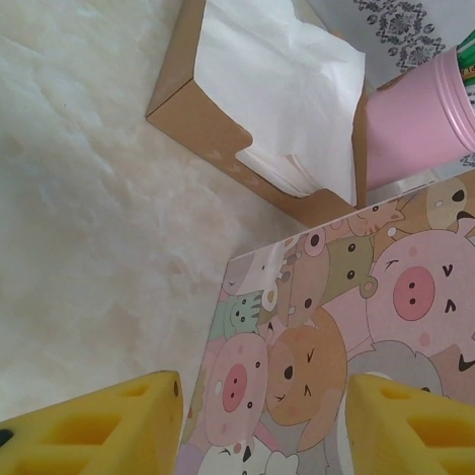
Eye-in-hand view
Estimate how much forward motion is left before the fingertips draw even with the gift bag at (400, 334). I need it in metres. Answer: Around 0.072 metres
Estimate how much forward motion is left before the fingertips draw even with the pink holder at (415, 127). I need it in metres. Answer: Around 0.345 metres
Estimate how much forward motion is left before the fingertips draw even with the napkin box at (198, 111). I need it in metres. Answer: Around 0.220 metres
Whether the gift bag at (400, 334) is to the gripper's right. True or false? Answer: True
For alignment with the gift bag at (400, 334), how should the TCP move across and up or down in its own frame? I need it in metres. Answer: Right: 0.060 metres / down: 0.040 metres
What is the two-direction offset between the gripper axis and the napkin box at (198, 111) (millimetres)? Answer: Left: 47 millimetres / up: 35 millimetres
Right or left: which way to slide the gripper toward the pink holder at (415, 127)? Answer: Right
